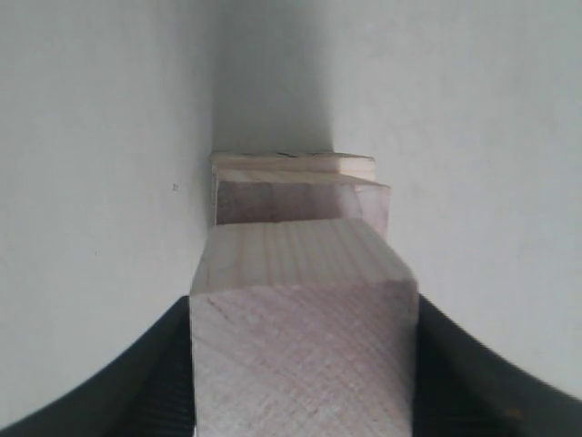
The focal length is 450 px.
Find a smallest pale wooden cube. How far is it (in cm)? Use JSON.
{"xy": [304, 307], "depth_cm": 9.5}
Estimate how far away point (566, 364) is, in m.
0.351
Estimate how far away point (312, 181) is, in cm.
15.8
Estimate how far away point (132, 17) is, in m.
0.267
